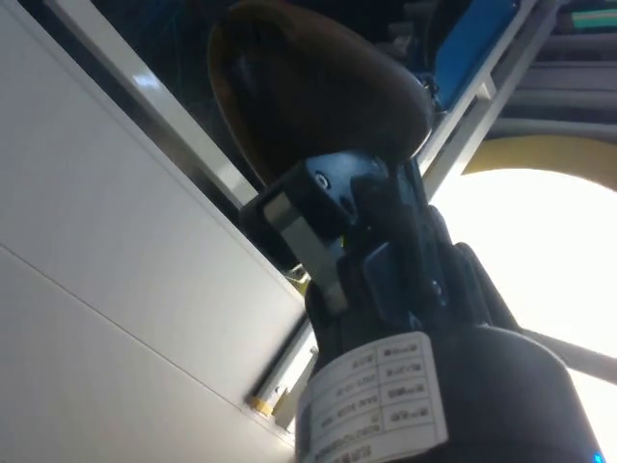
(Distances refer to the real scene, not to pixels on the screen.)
* **direct distance the point at (x=142, y=122)–the point at (x=402, y=43):** 1.0m
* **the point at (x=142, y=122) farther than the point at (x=35, y=231) by:** 0.8m
* **real distance the point at (x=184, y=75) to the point at (x=184, y=181):** 1.4m
* **depth to the point at (x=184, y=181):** 1.6m
* **the point at (x=184, y=75) depth (from camera):** 2.8m
